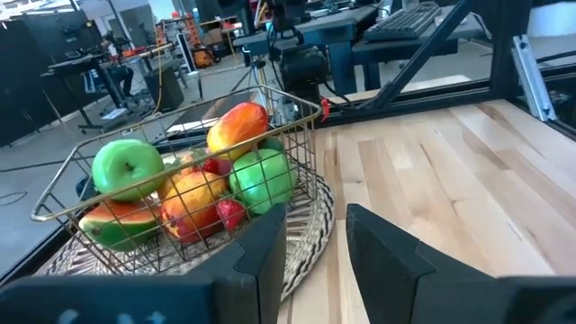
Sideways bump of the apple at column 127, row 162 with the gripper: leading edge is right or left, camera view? Left
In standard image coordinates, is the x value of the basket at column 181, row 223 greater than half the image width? No
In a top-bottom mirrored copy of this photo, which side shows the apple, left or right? Left
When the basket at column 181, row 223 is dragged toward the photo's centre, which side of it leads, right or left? Right
